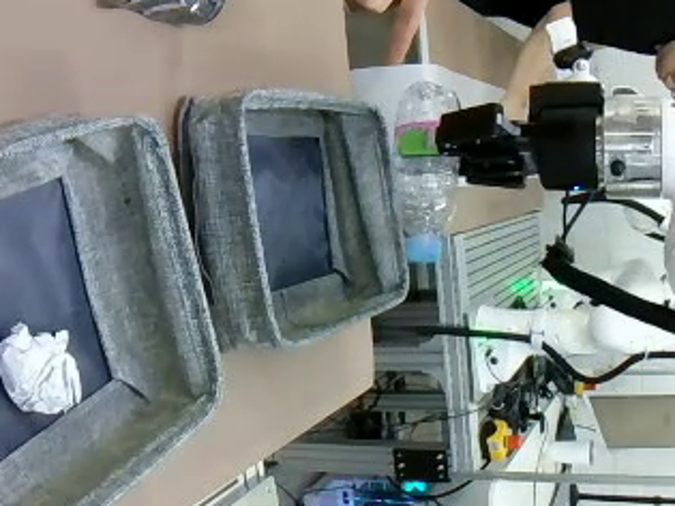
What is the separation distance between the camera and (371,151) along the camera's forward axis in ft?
2.899

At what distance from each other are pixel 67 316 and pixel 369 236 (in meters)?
0.411

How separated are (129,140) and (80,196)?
58 mm

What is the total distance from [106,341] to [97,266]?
6.2cm

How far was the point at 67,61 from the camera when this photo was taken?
0.611m

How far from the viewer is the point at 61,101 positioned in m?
0.602

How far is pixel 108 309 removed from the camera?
61.1 centimetres

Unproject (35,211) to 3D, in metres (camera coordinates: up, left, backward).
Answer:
(0.036, 0.226, -0.555)

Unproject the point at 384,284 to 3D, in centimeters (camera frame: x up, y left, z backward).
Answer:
(-3.5, -5.5, -90.1)

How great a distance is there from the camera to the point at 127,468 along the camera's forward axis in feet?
1.786

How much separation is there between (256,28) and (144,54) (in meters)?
0.208

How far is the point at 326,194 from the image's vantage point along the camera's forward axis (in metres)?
0.908

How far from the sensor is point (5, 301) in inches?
21.04

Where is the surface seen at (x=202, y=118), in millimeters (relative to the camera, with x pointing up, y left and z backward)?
(121, 119, -681)

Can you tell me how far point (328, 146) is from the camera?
35.32 inches

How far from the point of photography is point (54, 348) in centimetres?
53.7
